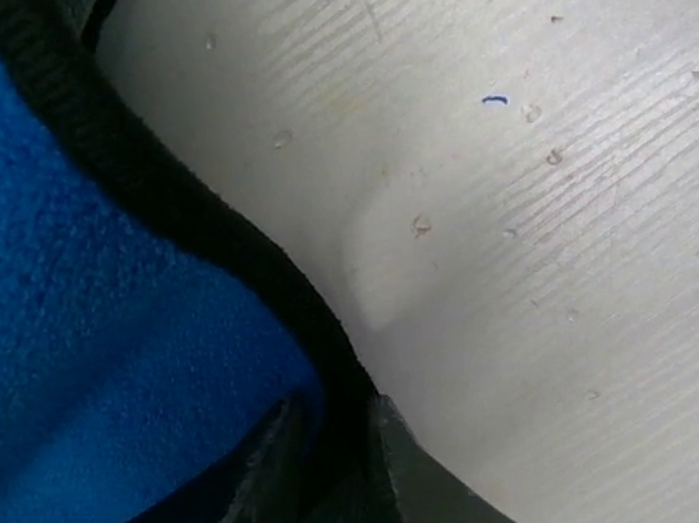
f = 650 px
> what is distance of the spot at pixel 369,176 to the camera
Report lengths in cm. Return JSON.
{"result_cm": 14}
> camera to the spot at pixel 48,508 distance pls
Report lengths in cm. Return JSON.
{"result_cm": 12}
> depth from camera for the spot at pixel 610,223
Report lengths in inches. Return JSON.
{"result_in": 6}
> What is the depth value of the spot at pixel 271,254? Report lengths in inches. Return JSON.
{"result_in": 5}
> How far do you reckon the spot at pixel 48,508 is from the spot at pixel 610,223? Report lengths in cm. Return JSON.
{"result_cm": 13}
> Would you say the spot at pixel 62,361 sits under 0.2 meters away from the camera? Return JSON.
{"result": true}
